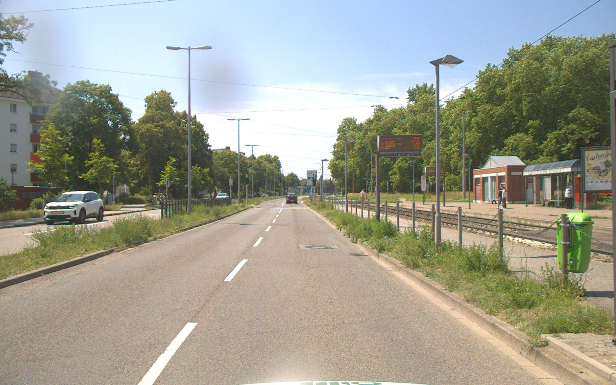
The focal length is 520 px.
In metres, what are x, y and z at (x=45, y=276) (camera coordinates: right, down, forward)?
(-4.85, 1.50, 9.40)

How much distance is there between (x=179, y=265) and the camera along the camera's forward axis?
11.1 metres

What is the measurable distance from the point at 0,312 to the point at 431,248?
7703 mm

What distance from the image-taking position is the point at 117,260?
11.9 meters

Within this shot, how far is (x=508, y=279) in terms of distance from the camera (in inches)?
304

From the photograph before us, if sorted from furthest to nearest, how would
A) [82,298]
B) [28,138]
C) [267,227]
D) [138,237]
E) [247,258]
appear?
[28,138] > [267,227] > [138,237] > [247,258] > [82,298]

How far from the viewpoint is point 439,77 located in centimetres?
1097

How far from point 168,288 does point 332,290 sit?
2685 millimetres

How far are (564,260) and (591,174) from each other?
19334mm

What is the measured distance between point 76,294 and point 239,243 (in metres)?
8.61

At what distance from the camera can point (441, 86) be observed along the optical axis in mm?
11009

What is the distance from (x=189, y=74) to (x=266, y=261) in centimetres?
1756

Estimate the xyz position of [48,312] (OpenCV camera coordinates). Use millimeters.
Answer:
(-3407, 1507, 6671)

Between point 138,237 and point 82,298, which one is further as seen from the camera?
point 138,237

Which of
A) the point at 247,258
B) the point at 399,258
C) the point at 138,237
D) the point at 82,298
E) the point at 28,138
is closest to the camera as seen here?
the point at 82,298

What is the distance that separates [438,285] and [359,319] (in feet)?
6.95

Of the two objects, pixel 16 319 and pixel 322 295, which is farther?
pixel 322 295

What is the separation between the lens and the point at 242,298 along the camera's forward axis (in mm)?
7706

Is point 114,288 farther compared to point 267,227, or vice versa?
point 267,227

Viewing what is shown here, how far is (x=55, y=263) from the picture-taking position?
1027 cm

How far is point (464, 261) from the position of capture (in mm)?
8934

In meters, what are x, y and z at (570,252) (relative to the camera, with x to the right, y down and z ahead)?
(3.31, 0.77, 6.65)

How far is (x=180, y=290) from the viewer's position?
8.27 metres
